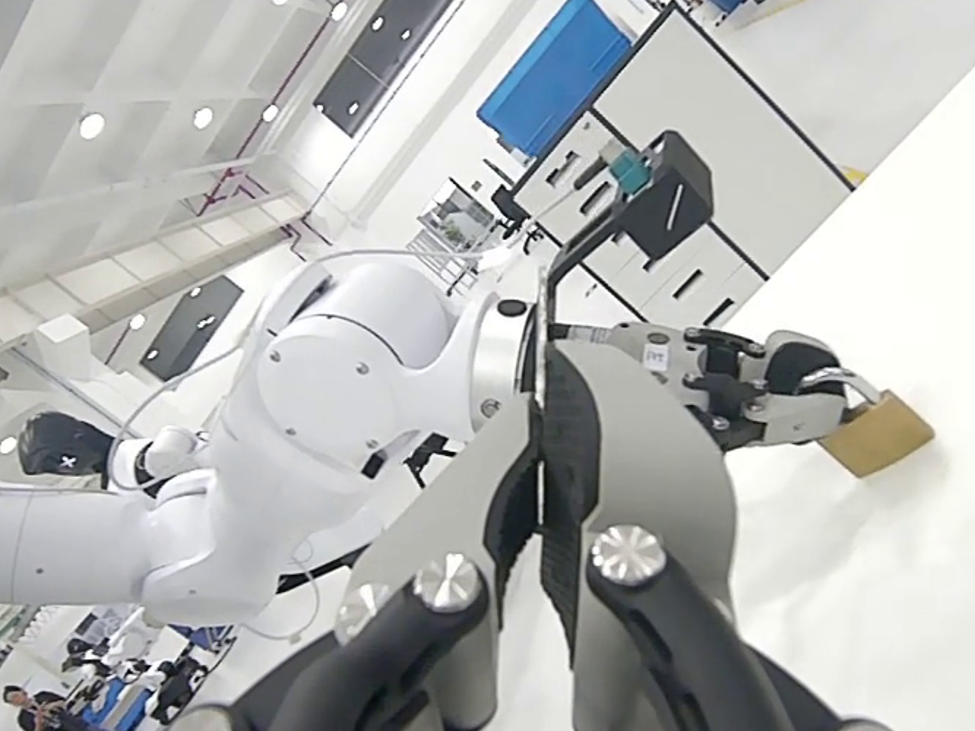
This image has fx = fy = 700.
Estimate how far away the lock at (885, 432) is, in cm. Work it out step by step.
Physical size: about 4.3 cm
Endpoints: (839, 463), (915, 413)
Size in the image = sqrt((915 - 839)^2 + (463 - 413)^2) = 91 px
Distance from the camera = focal length * physical size / size in the image = 700 * 4.3 / 91 = 33.1 cm
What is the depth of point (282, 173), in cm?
626.7
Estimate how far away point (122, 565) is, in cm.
49.4
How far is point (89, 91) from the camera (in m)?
4.638
